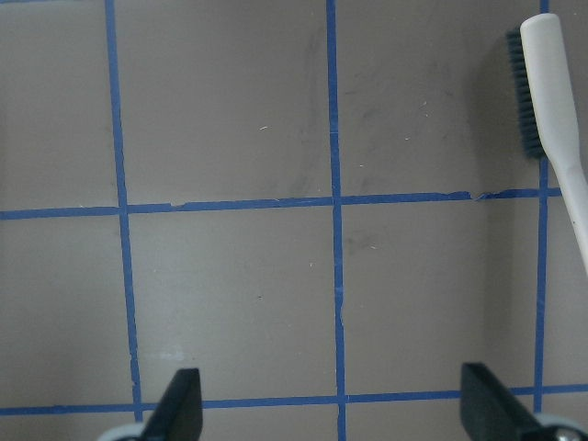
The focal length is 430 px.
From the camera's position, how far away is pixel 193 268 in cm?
49.1

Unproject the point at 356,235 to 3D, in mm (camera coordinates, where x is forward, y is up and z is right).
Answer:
(488, -16, 71)

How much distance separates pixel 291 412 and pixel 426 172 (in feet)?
1.066

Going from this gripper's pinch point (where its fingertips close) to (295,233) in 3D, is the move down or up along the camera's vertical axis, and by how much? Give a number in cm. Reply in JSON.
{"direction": "up", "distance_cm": 4.4}

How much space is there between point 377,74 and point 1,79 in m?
0.414

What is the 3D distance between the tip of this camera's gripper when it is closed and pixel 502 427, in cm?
6.3

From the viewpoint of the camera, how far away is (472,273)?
0.494m

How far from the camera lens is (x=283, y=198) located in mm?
483

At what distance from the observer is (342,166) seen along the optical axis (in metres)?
0.480

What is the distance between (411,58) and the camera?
46.7cm

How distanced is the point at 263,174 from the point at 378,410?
0.313 metres

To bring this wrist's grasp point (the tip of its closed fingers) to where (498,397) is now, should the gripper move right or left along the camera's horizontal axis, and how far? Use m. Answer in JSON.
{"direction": "right", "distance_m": 0.045}

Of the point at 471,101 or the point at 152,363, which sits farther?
the point at 152,363

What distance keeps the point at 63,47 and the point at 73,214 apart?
18.3cm

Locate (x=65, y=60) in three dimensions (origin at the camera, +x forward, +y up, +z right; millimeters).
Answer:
(465, 177, -251)

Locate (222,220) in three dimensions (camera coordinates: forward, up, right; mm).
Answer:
(485, 1, -82)

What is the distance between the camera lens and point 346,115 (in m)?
0.474

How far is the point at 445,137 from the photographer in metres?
0.477

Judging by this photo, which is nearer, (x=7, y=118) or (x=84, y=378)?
(x=7, y=118)

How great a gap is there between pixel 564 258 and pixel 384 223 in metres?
0.214

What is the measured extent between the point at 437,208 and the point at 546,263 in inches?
5.66

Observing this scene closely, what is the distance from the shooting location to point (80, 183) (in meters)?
0.480

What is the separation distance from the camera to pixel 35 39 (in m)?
0.462

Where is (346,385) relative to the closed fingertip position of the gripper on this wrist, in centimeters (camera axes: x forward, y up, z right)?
(34.7, -13.7, 4.9)
